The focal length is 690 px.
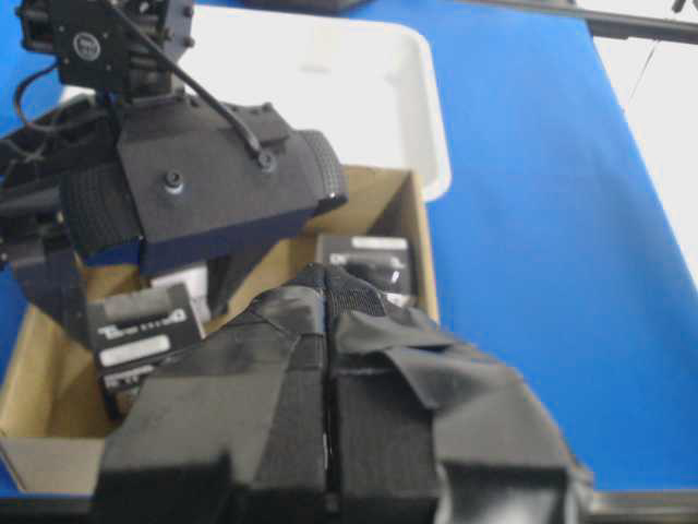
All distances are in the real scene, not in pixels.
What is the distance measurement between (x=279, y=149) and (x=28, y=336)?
0.17m

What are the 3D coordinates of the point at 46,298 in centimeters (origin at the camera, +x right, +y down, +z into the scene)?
(-13.2, 1.9, 31.5)

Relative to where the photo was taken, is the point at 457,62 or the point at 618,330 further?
the point at 457,62

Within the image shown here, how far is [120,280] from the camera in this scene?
465mm

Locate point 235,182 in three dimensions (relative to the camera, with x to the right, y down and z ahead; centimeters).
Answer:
(-3.7, -2.7, 25.1)

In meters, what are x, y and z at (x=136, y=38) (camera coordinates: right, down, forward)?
(-0.073, -0.080, 0.252)

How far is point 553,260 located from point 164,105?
35.8 cm

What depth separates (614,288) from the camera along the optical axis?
52.2 centimetres

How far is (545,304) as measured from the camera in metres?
0.50

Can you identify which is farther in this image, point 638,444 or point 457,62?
point 457,62

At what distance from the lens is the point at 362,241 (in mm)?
443

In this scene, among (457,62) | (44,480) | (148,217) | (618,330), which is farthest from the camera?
(457,62)

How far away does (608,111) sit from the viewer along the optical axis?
2.208 feet

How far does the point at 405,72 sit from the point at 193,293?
13.17 inches

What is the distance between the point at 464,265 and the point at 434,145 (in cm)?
9.7

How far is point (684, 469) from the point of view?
1.408ft

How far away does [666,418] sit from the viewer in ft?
1.49

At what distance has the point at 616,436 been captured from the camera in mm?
439

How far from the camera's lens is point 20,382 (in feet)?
1.10

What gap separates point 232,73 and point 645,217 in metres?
0.38

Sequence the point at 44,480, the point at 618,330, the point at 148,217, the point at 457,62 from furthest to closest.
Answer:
the point at 457,62, the point at 618,330, the point at 44,480, the point at 148,217

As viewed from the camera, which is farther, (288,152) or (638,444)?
(638,444)

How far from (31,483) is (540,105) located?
0.54 metres
